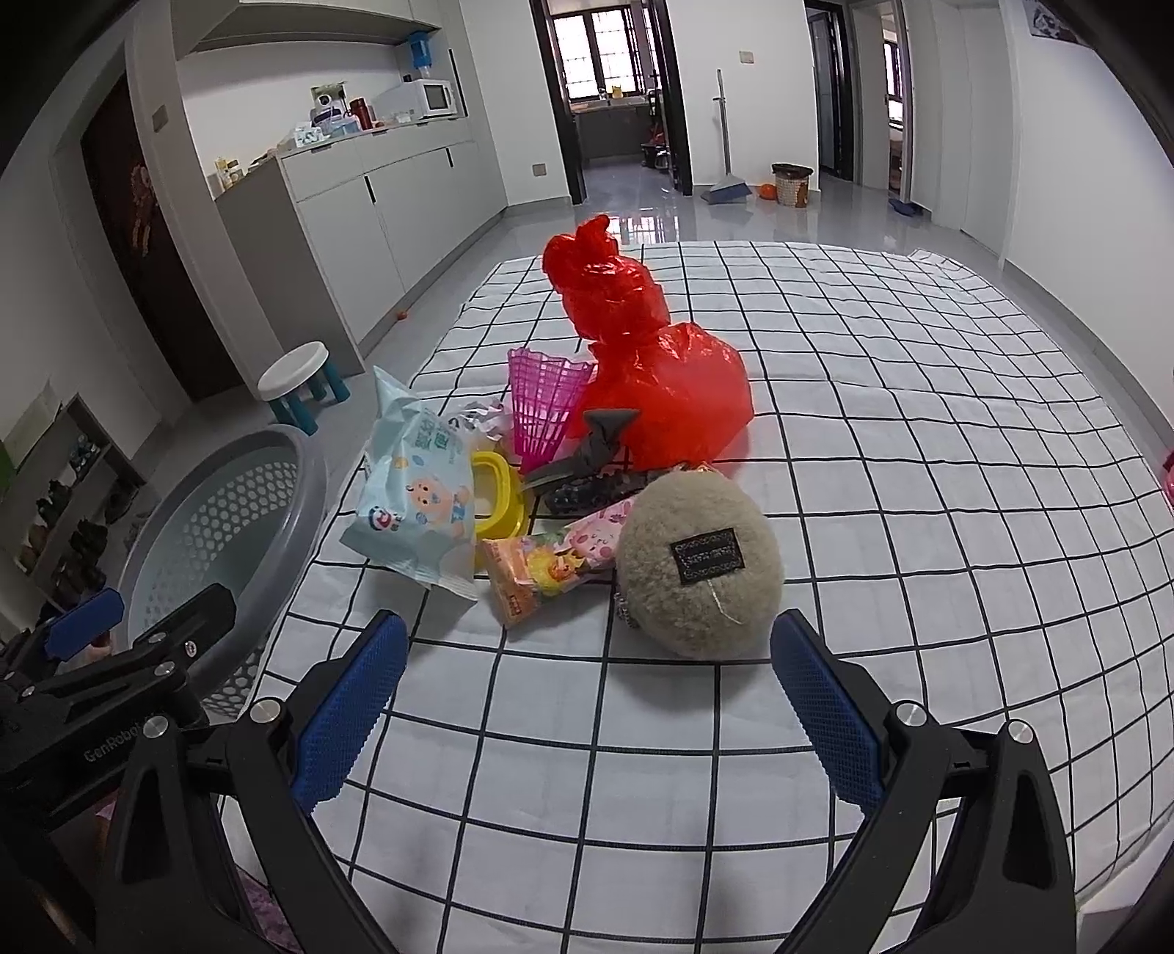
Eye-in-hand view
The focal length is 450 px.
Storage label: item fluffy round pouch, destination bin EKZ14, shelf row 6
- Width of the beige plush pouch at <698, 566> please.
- approximately 63 mm
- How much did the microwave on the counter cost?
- Can't tell from the photo.
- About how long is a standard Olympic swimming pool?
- A standard Olympic swimming pool is 50 metres long.
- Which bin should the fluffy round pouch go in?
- The fluffy round pouch should go in bin EKZ14.
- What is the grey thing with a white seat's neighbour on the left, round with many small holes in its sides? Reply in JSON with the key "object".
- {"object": "laundry basket"}
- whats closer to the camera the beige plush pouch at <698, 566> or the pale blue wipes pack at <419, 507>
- the beige plush pouch
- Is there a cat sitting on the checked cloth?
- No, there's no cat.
